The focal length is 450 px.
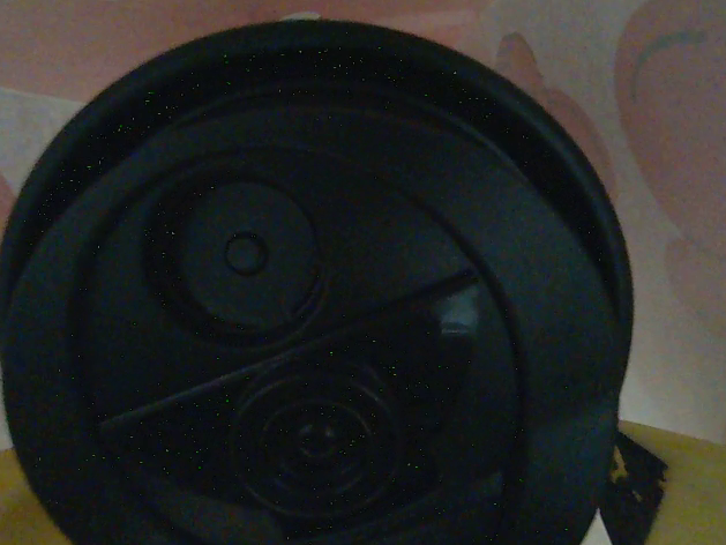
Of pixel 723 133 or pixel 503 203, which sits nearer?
pixel 503 203

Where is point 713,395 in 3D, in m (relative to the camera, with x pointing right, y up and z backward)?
(0.155, -0.054, -0.202)

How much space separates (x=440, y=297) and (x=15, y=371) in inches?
2.77

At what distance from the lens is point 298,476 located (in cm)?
7.8

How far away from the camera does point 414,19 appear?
0.538 ft

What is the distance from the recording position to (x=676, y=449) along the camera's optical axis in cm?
7.6

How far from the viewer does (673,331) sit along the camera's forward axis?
194 mm

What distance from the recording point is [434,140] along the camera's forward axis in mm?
68

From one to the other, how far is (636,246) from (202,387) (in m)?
0.179

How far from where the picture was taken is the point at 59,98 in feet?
0.566

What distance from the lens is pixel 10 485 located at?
0.066m

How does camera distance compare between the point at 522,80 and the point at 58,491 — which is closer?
the point at 58,491

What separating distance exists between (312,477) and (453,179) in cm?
5.5

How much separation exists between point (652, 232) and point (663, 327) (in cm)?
4.2

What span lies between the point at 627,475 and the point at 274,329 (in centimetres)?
6.7

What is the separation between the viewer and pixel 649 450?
7.6cm

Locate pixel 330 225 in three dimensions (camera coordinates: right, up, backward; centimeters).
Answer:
(-0.5, 0.7, -7.2)

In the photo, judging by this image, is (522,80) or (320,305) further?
(522,80)

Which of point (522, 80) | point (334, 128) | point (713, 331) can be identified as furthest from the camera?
point (713, 331)

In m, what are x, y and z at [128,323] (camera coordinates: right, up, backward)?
(-0.040, -0.009, -0.076)

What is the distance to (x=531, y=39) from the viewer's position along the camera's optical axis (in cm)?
16.6

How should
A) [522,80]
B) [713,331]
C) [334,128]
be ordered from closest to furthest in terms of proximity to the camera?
1. [334,128]
2. [522,80]
3. [713,331]
